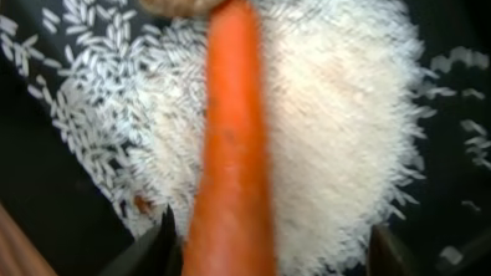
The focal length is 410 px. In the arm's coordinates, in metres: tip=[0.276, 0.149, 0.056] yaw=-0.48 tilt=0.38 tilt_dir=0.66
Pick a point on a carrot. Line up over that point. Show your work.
Carrot: at (230, 163)
Going straight down, the gripper lands at: (243, 167)
Offset right in the picture ≈ -0.008 m
Offset up in the picture ≈ 0.011 m
Picture right, in the arm's axes = (cos(yaw), sin(yaw)) = (cos(-0.48), sin(-0.48)) = (0.887, -0.462)
Picture up, in the arm's axes = (-sin(yaw), cos(yaw)) = (0.462, 0.887)
Move = offset right × picture right + offset up × picture up = -0.008 × (0.887, -0.462) + 0.011 × (0.462, 0.887) = (-0.002, 0.013) m
Target = tip + move = (0.276, 0.149) + (-0.002, 0.013) = (0.274, 0.162) m
Distance to move = √((-0.002)² + 0.013²) = 0.013 m
Lined up to begin with (within 0.02 m)? 0.013 < 0.02, so yes
